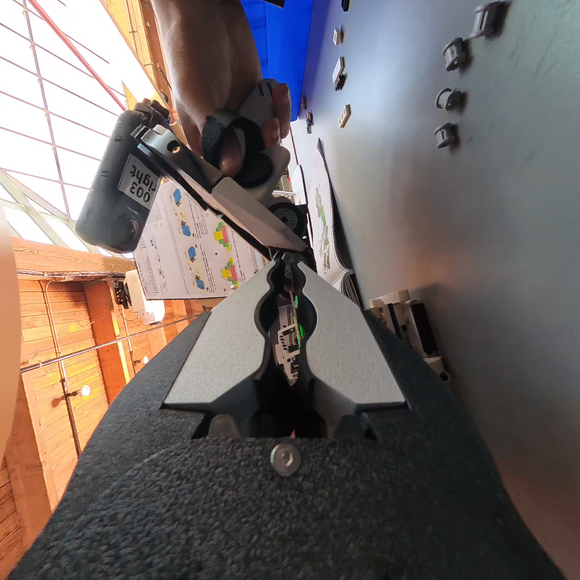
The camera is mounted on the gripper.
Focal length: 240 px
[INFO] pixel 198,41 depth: 0.16 metres.
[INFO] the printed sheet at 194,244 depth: 0.58 metres.
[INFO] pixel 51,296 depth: 2.89 metres.
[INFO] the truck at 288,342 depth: 0.47 metres.
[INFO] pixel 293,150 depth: 0.55 metres.
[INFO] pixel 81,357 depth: 3.10 metres.
